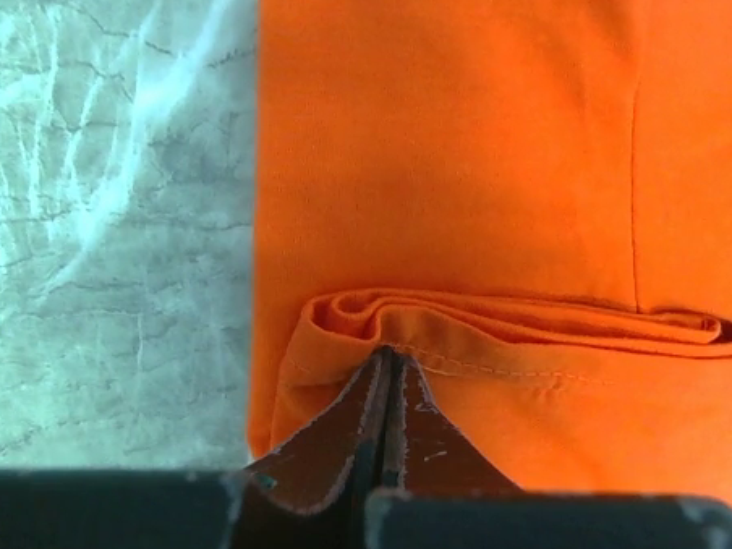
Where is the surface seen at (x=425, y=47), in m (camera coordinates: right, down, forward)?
(0.012, -0.045, 0.126)

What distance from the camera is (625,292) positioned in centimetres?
16.1

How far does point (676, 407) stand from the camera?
0.571 feet

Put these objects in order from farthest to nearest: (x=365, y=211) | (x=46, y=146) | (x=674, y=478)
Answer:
(x=674, y=478)
(x=365, y=211)
(x=46, y=146)

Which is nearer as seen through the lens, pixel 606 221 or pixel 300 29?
pixel 300 29

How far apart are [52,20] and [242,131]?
3.5 cm

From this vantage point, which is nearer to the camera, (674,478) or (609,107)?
(609,107)

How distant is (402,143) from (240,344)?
0.183 feet

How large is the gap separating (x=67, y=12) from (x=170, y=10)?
1.6 centimetres

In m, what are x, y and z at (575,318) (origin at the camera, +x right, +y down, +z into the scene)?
(0.053, 0.011, 0.155)

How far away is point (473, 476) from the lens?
0.257 feet

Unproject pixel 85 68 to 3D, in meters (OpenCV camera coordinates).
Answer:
(-0.047, -0.035, 0.112)

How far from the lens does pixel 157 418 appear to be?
5.59 inches

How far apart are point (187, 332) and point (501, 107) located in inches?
3.22

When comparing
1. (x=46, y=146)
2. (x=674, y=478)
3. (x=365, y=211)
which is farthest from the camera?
(x=674, y=478)

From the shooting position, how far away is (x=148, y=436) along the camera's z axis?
14.3 centimetres

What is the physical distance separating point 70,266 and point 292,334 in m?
0.05

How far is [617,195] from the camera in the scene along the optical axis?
0.15 meters

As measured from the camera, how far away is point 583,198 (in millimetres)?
149

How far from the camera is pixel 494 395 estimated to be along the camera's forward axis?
0.16 metres

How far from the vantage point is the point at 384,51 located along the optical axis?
0.12m

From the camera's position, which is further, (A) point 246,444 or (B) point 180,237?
(A) point 246,444

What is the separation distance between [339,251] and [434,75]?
41 millimetres
